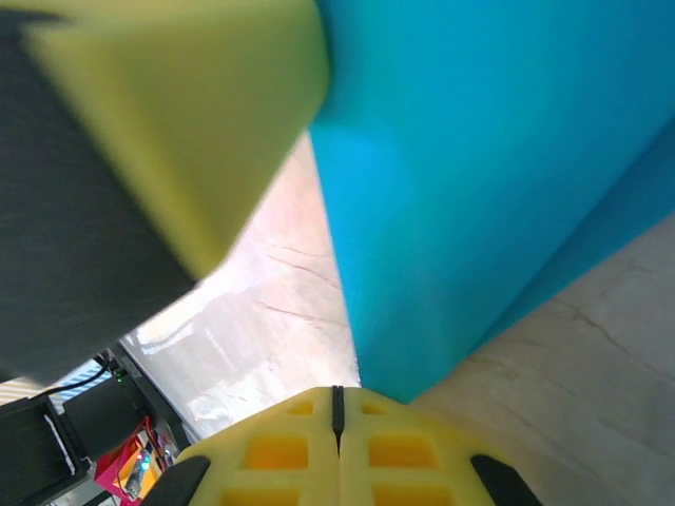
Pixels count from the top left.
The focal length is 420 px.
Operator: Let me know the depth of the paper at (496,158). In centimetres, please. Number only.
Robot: 5.3
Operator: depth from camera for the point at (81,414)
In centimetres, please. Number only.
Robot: 36.6
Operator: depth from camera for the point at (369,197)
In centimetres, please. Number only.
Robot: 7.3
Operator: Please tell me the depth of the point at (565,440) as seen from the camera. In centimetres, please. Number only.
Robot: 6.3
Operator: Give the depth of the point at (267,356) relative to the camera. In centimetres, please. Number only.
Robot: 14.0
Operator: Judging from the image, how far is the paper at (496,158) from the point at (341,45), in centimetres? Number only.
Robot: 2.9
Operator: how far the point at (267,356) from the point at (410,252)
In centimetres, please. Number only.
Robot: 8.5
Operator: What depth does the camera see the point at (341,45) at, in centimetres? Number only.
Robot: 6.3
